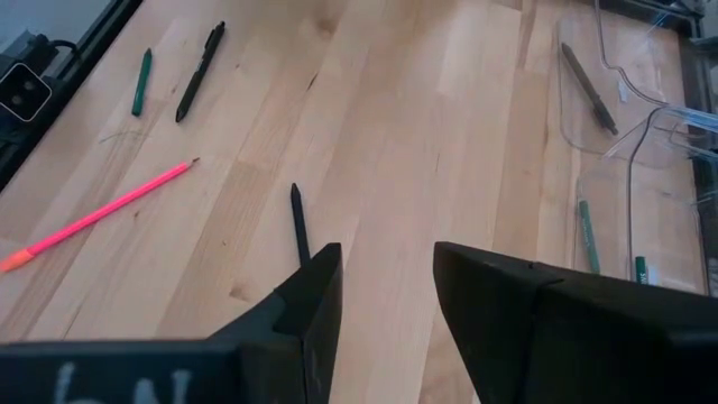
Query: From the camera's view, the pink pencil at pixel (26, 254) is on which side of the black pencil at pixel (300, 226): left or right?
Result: Left.
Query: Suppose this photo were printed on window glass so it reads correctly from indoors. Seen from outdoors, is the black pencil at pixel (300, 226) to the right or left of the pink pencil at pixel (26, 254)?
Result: Left.
